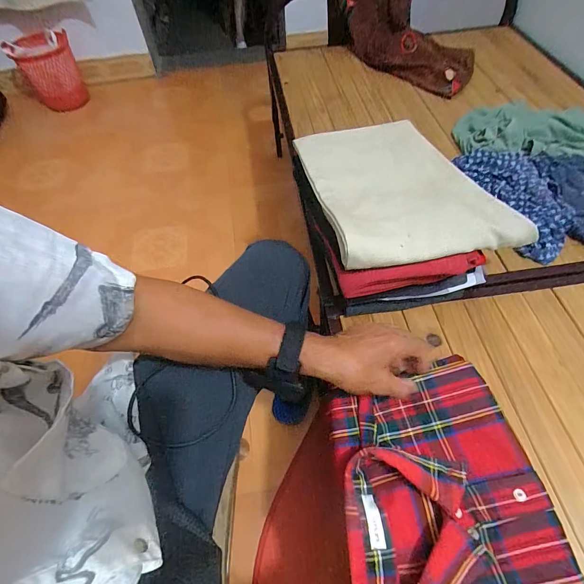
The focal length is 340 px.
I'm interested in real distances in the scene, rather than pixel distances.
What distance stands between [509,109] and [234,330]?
2.723ft

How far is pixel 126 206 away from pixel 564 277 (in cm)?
153.6

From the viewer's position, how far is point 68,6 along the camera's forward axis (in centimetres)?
127.2

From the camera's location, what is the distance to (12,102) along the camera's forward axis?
1.673m

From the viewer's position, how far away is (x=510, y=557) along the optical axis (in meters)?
0.340

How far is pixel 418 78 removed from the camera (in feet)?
3.006

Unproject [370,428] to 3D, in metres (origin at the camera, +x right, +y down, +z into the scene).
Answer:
(0.097, 0.170, 0.419)

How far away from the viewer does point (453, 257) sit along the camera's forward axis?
458 mm

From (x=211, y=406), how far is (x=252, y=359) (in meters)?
0.108

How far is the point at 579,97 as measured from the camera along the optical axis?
1.148 metres

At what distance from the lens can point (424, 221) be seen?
0.481m

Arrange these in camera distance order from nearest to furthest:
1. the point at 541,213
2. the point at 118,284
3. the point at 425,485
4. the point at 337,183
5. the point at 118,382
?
the point at 118,284
the point at 425,485
the point at 118,382
the point at 337,183
the point at 541,213

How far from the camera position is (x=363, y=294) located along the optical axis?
1.556ft

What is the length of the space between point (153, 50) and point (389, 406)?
5.988ft

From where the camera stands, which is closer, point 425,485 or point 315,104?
point 425,485

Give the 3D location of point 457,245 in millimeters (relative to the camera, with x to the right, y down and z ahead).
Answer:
(226, -63, 462)

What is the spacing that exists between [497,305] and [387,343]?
0.883ft

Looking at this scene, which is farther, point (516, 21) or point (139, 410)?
point (516, 21)

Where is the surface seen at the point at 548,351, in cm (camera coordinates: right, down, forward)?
(37.4, 8.7, 49.3)

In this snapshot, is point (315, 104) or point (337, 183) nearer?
point (337, 183)

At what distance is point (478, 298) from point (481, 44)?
104.0 centimetres

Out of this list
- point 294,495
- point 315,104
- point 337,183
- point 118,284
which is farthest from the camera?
point 315,104

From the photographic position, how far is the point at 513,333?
19.96 inches
